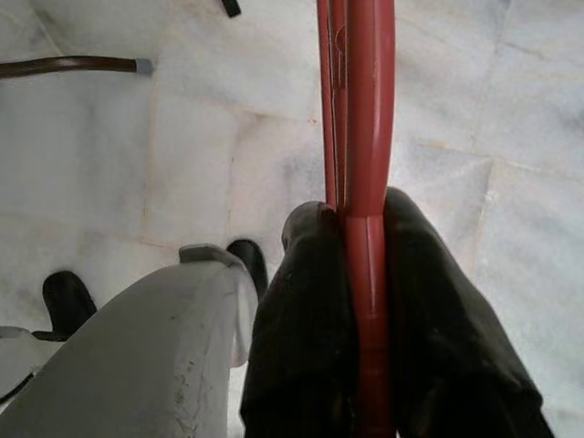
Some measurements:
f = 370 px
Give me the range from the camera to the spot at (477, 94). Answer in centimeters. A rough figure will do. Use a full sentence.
The distance between the lens and the spot at (477, 94) is 62 cm.
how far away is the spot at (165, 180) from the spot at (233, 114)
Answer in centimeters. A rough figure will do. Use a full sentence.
A straight line from the spot at (233, 114) to the spot at (165, 180) would be 16 cm long.
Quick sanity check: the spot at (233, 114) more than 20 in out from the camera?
yes
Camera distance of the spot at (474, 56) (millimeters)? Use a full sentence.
Looking through the camera, the spot at (474, 56) is about 618 mm away.
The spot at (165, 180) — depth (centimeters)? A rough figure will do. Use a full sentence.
From where the picture was taken, the spot at (165, 180) is about 62 cm away.
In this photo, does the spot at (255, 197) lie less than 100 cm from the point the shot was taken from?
yes
